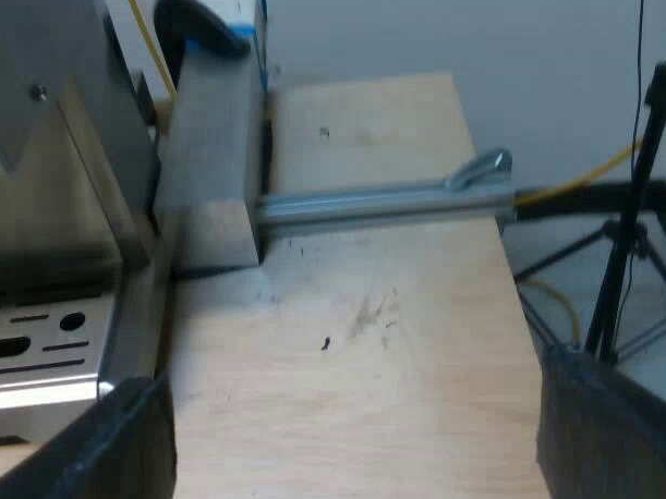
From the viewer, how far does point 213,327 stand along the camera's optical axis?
0.57 metres

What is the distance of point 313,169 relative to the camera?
716 mm

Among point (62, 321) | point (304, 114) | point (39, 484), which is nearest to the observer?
point (39, 484)

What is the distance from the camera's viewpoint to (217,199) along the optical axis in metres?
0.56

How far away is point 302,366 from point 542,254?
4.263 feet

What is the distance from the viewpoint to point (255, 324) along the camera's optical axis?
0.56m

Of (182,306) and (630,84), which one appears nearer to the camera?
(182,306)

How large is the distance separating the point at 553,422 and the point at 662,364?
1494 millimetres

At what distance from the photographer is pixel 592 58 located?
1280mm

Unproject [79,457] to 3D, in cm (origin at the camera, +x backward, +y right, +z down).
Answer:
(-7.8, -3.0, 2.4)

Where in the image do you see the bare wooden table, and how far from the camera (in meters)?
[362, 315], 0.562 meters

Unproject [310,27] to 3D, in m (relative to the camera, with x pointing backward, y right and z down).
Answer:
(-1.241, -0.042, -0.409)

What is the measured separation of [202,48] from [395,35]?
0.59 metres

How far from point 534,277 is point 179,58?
114.7 cm

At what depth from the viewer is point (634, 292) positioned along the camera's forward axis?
1.57 metres

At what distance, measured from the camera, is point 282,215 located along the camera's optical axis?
62.5 centimetres

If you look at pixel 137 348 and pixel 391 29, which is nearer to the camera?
pixel 137 348

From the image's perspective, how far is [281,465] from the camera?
469 mm
